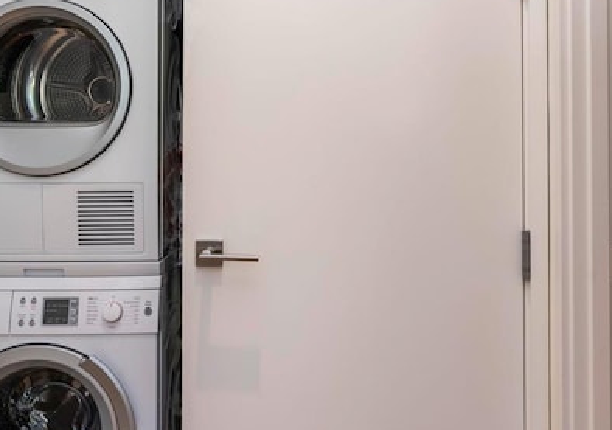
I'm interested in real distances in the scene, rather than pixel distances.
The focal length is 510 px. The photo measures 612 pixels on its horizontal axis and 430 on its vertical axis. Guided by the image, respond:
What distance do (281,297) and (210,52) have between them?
664 millimetres

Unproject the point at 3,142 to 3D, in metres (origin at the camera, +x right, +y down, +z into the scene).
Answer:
(-0.83, -0.20, 1.36)

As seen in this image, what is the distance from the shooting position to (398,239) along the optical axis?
1.32 m

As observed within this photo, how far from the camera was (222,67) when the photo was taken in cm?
130

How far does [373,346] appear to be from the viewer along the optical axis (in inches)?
52.1

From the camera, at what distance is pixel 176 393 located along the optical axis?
5.17 feet

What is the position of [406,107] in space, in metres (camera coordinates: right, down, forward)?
(0.26, -0.28, 1.31)

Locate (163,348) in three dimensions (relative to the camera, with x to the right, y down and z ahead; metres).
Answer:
(-0.40, 0.37, 1.43)

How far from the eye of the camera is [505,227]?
1315 mm

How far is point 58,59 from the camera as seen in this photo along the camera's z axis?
59.3 inches

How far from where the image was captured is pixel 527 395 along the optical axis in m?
1.31

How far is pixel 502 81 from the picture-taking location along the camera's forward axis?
130cm

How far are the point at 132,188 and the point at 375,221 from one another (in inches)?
25.8

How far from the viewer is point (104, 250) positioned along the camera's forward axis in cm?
138

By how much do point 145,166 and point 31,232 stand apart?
359mm

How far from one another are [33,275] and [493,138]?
129 centimetres

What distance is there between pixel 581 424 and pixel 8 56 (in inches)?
71.0

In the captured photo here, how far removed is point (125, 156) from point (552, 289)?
1.14 meters
